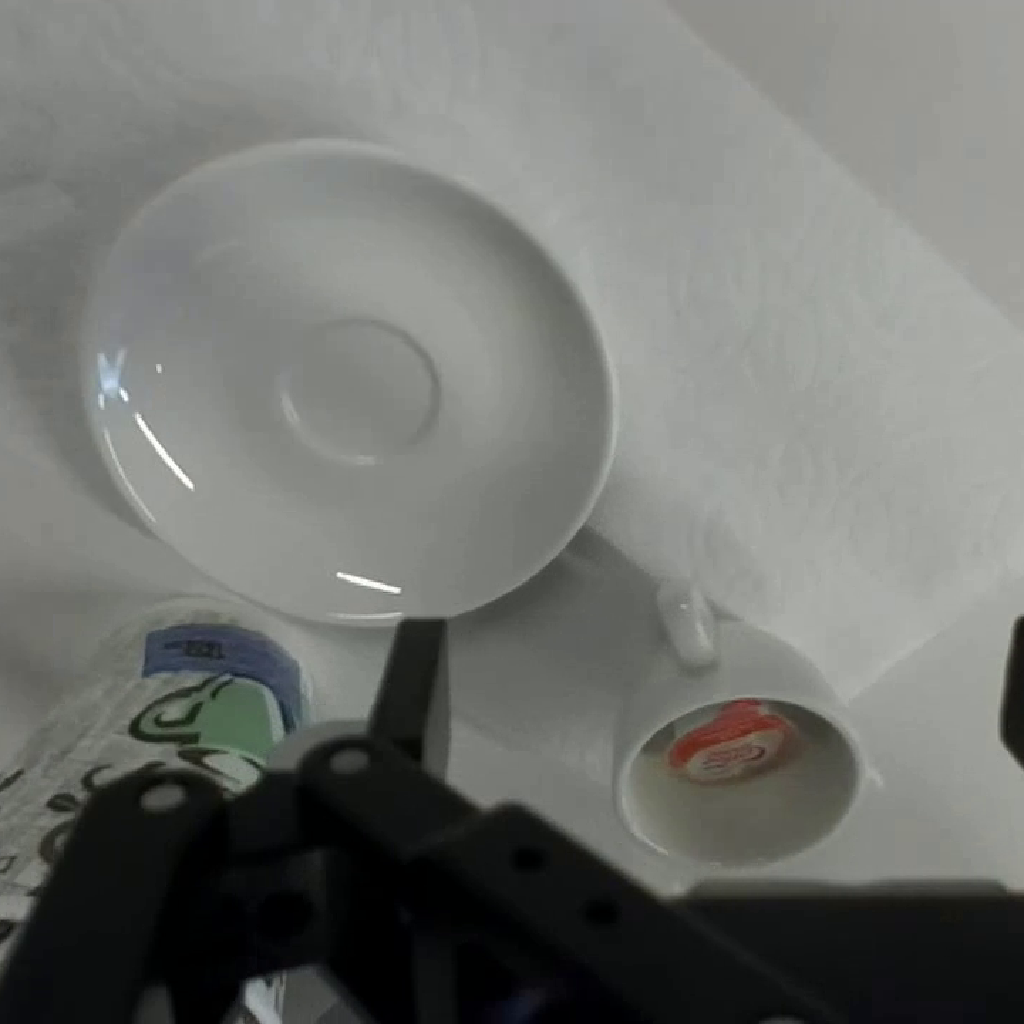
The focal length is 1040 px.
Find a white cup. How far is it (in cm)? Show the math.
Pixel: (736, 819)
Edge pixels: (626, 703), (861, 782)
Apparent span = sqrt((861 - 626)**2 + (782 - 703)**2) = 248 px
Physical span ~ 6.0 cm
Depth = focal length * physical span / apparent span = 1040 * 6.0 / 248 = 25.2 cm
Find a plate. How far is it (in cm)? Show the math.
Pixel: (343, 353)
Edge pixels: (103, 265), (590, 508)
Apparent span = sqrt((590 - 103)**2 + (508 - 265)**2) = 544 px
Physical span ~ 12.4 cm
Depth = focal length * physical span / apparent span = 1040 * 12.4 / 544 = 23.7 cm
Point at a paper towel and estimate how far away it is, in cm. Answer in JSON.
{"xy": [868, 450], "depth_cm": 26.2}
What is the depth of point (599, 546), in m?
0.277
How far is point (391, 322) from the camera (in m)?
0.243
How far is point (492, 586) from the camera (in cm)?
26.9
